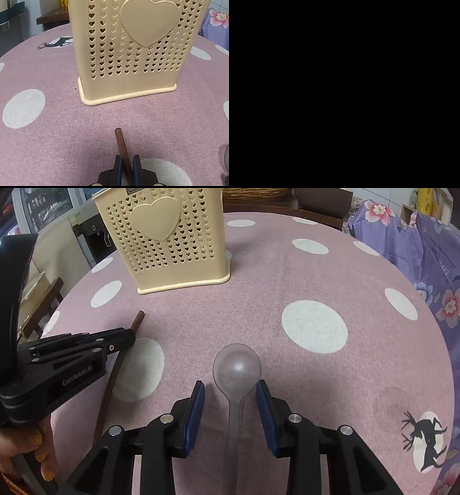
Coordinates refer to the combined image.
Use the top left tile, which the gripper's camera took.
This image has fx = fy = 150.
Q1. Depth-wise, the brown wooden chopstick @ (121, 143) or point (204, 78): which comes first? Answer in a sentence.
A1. From the camera's viewpoint, the closer of the brown wooden chopstick @ (121, 143) and point (204, 78) is the brown wooden chopstick @ (121, 143).

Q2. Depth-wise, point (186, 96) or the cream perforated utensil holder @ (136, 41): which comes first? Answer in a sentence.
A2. From the camera's viewpoint, the closer of point (186, 96) and the cream perforated utensil holder @ (136, 41) is the cream perforated utensil holder @ (136, 41).

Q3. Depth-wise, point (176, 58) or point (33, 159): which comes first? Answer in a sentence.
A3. From the camera's viewpoint, the closer of point (176, 58) and point (33, 159) is point (33, 159).

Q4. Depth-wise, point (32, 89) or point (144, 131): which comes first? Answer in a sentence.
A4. From the camera's viewpoint, the closer of point (32, 89) and point (144, 131) is point (144, 131).

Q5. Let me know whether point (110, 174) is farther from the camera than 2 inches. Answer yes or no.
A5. Yes.

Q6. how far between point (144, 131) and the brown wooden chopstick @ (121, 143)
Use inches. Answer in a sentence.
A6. As the crow flies, point (144, 131) to the brown wooden chopstick @ (121, 143) is 1.1 inches.

